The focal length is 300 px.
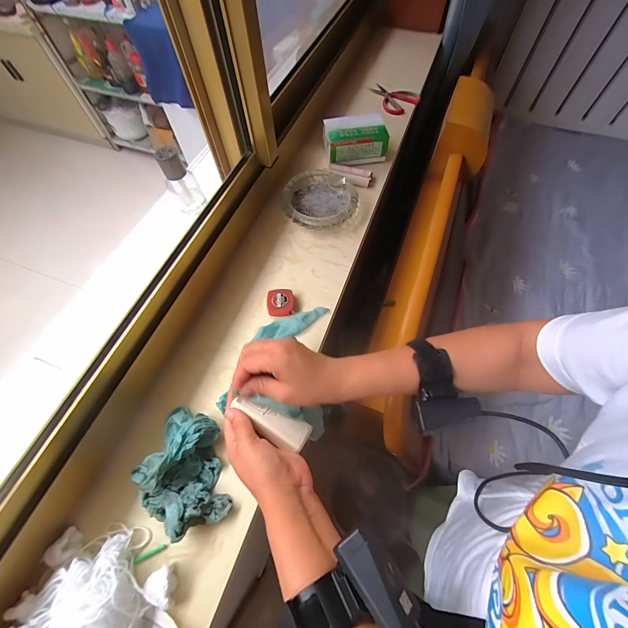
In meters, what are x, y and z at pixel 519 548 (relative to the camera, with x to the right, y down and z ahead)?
(0.143, 0.163, 0.208)

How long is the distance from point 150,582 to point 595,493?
0.447 metres

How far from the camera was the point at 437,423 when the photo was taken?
317mm

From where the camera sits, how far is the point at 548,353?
0.293 m

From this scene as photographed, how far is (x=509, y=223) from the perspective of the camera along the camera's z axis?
1.302 m

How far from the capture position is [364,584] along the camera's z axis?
0.735 feet

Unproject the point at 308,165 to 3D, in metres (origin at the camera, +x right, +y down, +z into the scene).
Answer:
(-0.013, -0.370, 0.743)

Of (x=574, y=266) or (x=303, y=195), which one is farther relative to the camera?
(x=574, y=266)

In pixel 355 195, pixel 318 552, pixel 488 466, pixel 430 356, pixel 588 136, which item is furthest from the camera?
pixel 588 136

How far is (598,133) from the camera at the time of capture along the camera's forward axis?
1.737 metres

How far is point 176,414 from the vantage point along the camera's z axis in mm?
432

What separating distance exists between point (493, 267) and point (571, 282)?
12.07 inches

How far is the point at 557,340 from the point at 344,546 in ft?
0.867

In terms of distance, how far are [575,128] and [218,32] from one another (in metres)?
2.169

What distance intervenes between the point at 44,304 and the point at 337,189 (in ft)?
7.371

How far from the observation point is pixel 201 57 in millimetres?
439

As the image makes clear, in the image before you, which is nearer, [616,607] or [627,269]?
[616,607]

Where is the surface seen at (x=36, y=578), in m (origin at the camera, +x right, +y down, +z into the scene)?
(-0.335, 0.320, 0.361)

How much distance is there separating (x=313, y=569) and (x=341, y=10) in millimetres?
1720

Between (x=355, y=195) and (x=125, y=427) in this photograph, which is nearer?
(x=125, y=427)

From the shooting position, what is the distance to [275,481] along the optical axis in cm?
27.9

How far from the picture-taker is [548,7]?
0.976m

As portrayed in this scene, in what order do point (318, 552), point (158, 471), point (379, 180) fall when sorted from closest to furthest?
point (318, 552)
point (158, 471)
point (379, 180)
